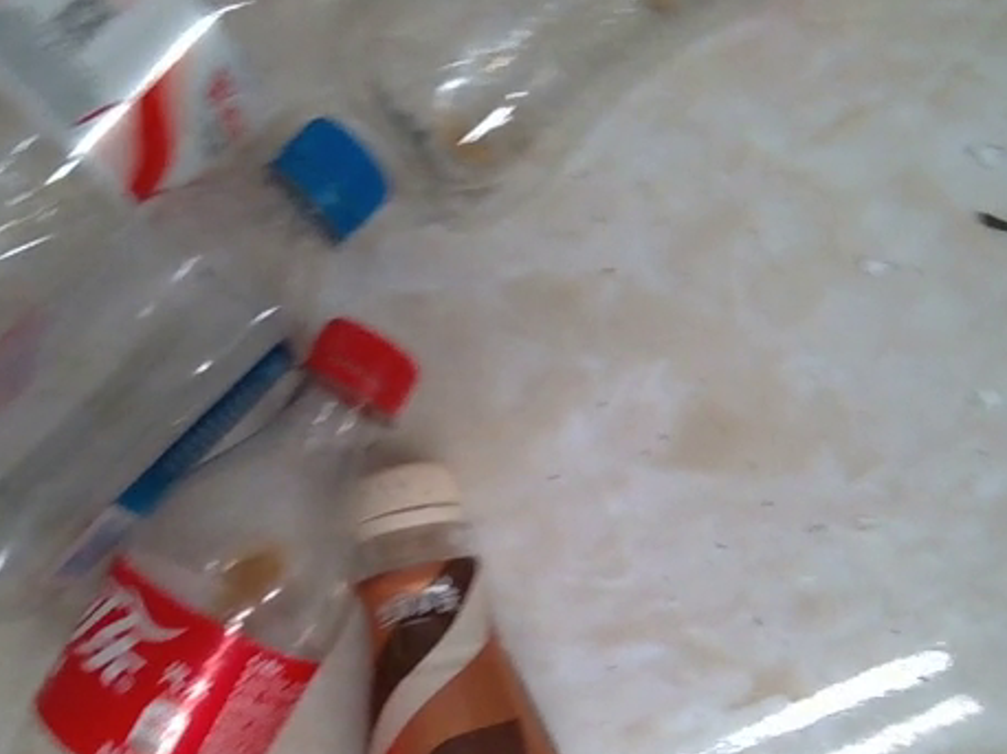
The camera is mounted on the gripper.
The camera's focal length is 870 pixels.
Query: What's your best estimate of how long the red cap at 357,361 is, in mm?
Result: 29 mm
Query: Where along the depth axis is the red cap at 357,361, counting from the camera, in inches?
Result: 9 in
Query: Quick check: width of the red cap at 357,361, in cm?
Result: 2 cm
